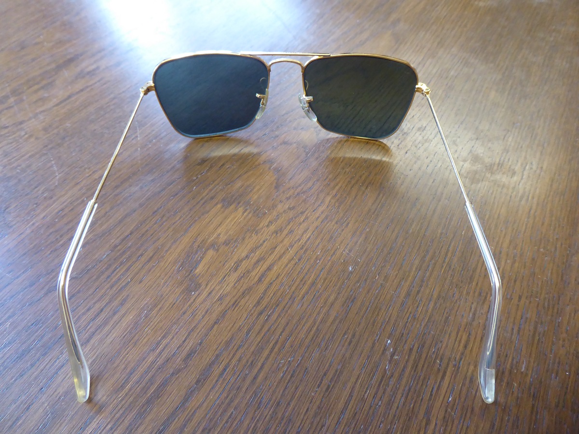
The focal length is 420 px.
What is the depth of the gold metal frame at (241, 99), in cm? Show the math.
Endpoints: (148, 87), (417, 89)
Physical span ~ 13.0 cm
Span in the image = sqrt((417 - 148)**2 + (89 - 87)**2) = 269 px
Distance = focal length * physical span / span in the image = 420 * 13.0 / 269 = 20.3 cm
